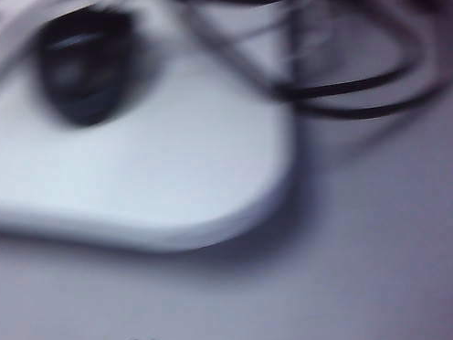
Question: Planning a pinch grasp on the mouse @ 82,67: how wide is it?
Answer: Approximately 58mm.

